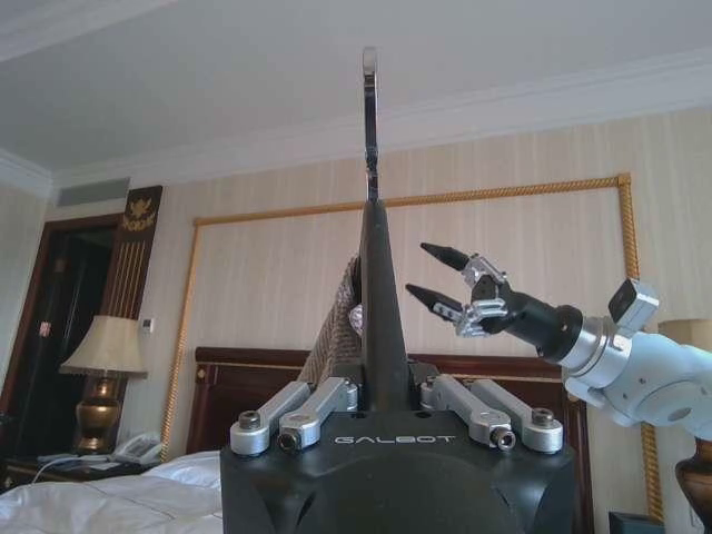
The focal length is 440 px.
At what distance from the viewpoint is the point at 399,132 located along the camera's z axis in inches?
93.96

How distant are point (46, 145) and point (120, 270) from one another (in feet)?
3.473

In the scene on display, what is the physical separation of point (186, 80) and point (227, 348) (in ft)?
4.689

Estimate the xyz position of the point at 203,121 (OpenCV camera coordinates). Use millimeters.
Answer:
(-935, -913, 2630)

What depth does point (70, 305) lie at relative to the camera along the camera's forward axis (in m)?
3.451

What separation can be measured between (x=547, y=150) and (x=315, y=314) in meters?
1.397

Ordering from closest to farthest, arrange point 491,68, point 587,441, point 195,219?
1. point 587,441
2. point 491,68
3. point 195,219

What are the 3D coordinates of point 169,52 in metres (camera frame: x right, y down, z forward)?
(-0.898, -1.050, 2.070)

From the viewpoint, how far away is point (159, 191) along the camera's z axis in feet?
9.747

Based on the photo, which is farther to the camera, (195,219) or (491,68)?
(195,219)

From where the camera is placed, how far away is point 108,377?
95.41 inches

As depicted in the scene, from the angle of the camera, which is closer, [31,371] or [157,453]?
[157,453]

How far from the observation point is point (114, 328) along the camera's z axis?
2.431m

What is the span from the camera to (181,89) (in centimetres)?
234.1

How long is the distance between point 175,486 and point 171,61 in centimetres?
191.1

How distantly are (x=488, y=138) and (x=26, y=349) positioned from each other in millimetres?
3469

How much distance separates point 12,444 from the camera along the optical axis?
10.116 ft

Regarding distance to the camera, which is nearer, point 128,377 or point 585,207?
point 585,207

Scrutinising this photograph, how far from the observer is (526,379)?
1783mm

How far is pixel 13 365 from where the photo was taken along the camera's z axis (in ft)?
10.273

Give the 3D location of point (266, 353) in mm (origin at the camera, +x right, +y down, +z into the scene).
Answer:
(-475, 416, 2274)

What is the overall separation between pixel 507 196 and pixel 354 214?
0.787 m

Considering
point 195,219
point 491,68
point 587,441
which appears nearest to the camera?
point 587,441
